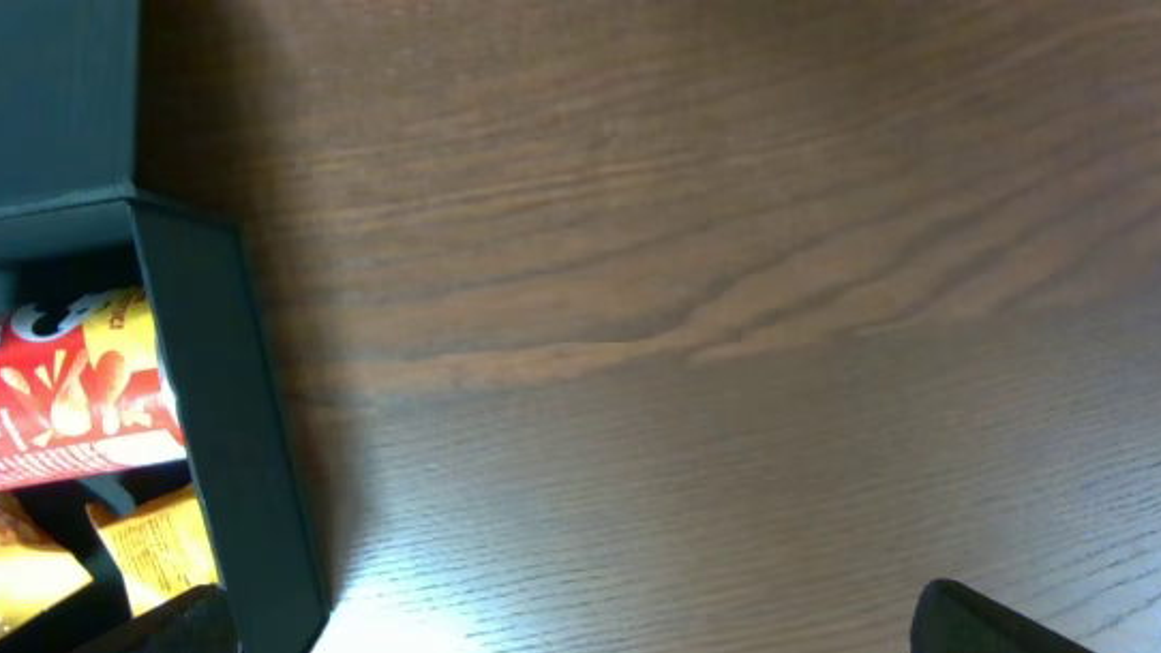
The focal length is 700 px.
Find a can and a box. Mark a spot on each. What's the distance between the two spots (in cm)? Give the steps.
Can: pixel (35, 397), depth ≈ 20.8 cm
Box: pixel (24, 221), depth ≈ 20.8 cm
Offset in the image plane ≈ 5.3 cm
Depth offset = 20.8 − 20.8 = 0.0 cm
Total distance = √(offset in the image plane² + depth offset²) = √(5.3² + 0.0²) = 5.3 cm
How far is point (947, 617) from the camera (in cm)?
8.5
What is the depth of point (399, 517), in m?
0.309
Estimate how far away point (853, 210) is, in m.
0.309
